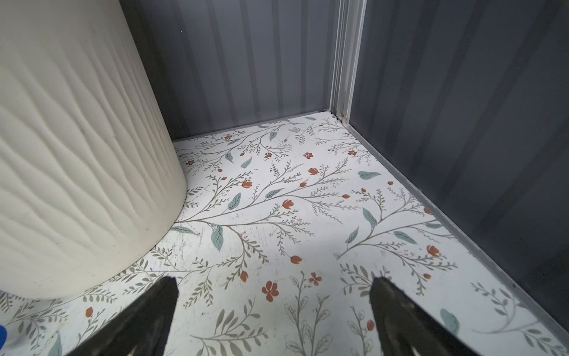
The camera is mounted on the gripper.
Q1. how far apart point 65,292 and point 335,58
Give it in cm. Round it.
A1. 54 cm

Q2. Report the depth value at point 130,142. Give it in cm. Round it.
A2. 19 cm

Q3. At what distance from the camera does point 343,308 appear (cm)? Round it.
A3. 18 cm

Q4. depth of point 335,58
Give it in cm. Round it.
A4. 44 cm

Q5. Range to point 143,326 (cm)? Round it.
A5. 7 cm

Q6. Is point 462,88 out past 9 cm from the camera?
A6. yes

